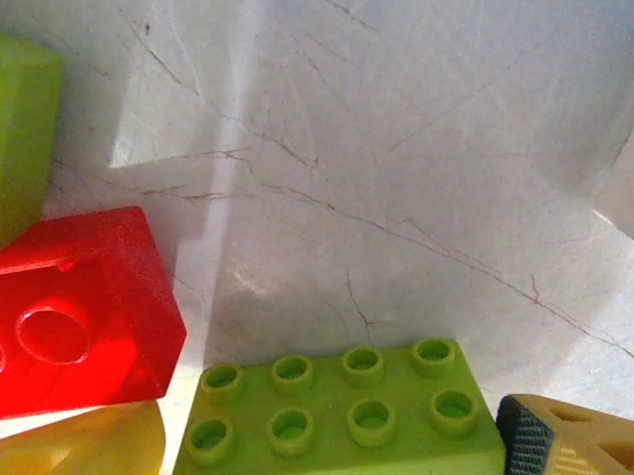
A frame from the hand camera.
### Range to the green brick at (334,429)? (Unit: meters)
0.090

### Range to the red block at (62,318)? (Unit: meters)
0.084

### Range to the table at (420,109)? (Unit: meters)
0.085

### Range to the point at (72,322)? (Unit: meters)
0.085

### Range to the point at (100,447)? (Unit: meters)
0.070

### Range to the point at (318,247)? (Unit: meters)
0.097

